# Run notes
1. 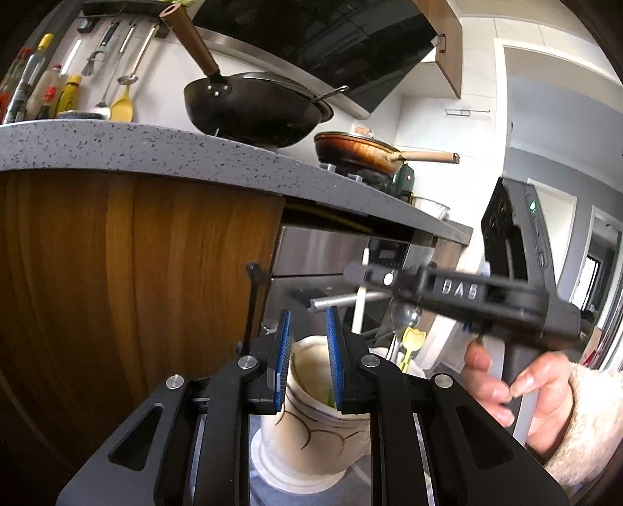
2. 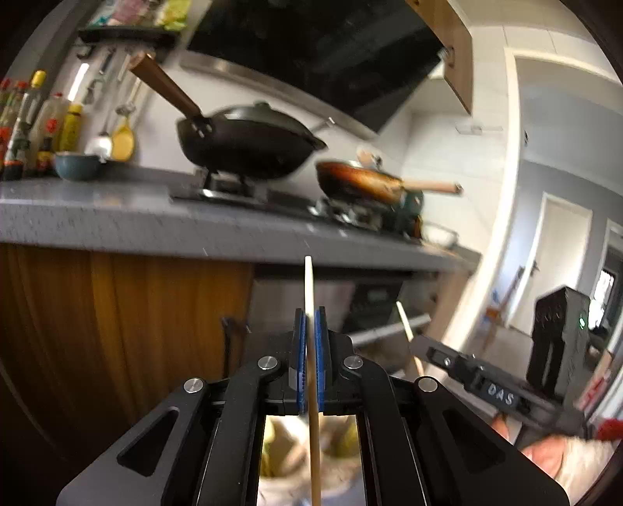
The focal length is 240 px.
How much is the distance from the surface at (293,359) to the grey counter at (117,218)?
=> 8.3 in
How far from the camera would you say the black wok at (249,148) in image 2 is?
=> 16.3 in
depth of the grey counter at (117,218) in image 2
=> 6.7 in
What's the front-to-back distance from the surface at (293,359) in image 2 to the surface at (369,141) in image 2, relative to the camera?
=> 38.8 in
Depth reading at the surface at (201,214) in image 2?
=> 9.3 in
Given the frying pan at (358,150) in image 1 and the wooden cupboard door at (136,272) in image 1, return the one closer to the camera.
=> the wooden cupboard door
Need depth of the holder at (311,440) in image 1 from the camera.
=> 4.7 in
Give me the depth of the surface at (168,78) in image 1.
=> 19.4 in
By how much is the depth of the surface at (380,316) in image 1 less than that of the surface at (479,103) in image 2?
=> 8.3 in
